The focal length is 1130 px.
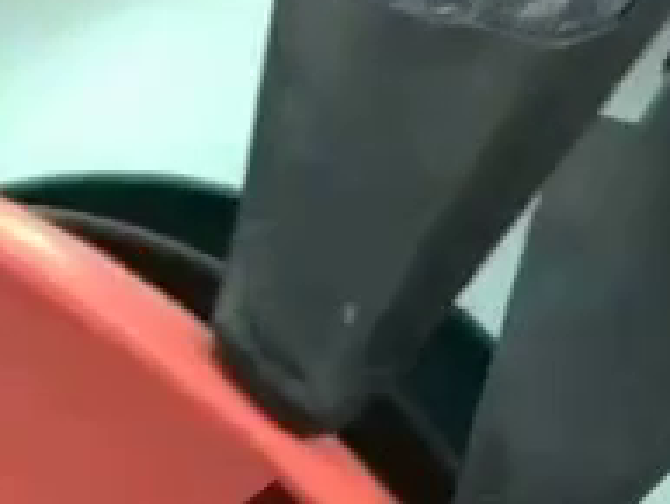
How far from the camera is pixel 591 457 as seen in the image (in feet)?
0.420

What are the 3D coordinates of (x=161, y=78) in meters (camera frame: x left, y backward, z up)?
(0.034, -0.233, 0.034)

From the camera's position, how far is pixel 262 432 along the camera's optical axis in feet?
0.307

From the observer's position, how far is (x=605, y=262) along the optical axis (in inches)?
5.65

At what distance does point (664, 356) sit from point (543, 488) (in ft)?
0.075

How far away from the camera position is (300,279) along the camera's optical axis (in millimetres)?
94

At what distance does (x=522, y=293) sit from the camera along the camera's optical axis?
14.3cm

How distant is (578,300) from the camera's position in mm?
141

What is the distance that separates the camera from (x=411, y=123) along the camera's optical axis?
9.0cm

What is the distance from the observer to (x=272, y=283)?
94 mm

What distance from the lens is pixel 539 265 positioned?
14.5 cm

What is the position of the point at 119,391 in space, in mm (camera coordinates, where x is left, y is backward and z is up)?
(22, -118, -15)

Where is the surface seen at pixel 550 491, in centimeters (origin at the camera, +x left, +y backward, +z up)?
(-2.5, -12.7, -2.8)
